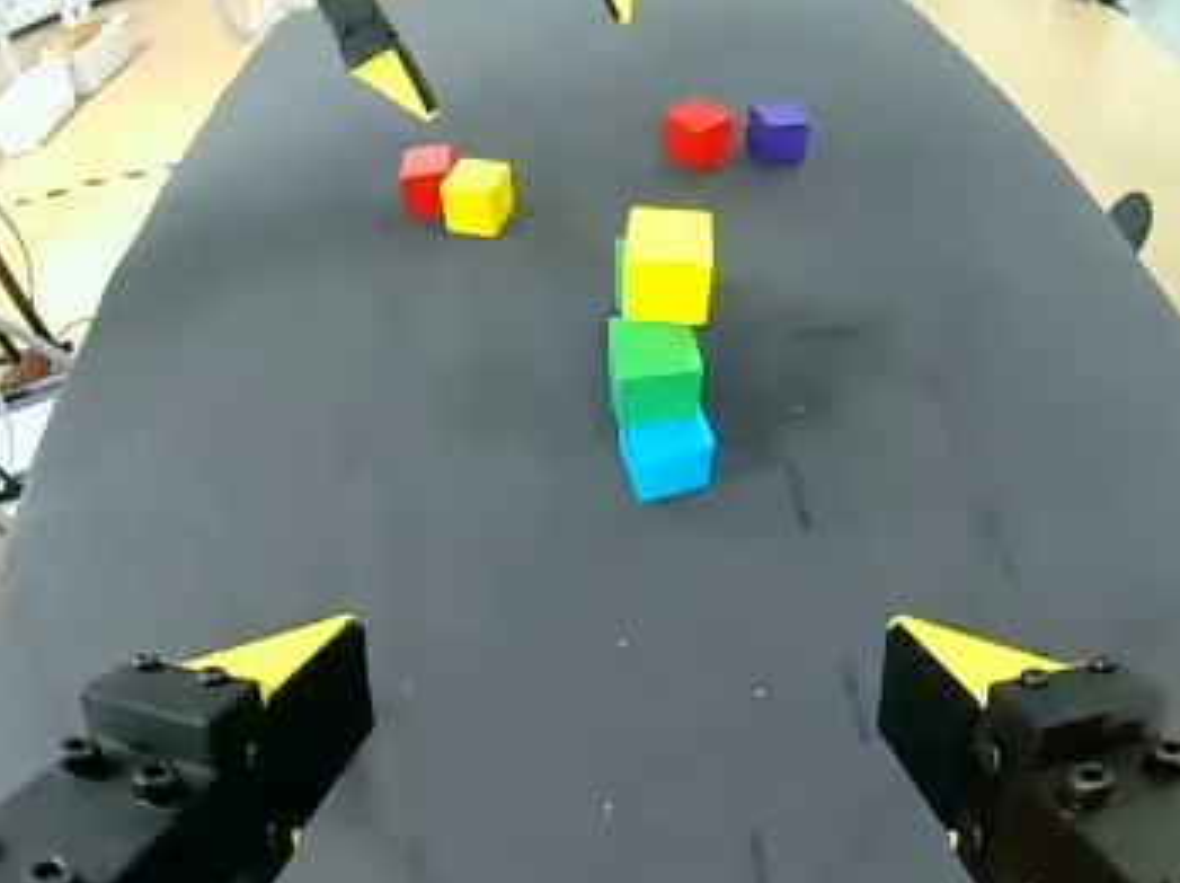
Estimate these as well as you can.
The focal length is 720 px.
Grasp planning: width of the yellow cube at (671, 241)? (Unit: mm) 30 millimetres
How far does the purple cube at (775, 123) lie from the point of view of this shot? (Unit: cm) 42.1 centimetres
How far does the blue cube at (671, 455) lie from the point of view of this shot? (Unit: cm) 26.4 centimetres
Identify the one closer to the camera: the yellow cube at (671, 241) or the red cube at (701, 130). the yellow cube
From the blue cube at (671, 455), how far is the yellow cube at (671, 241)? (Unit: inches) 3.1 inches
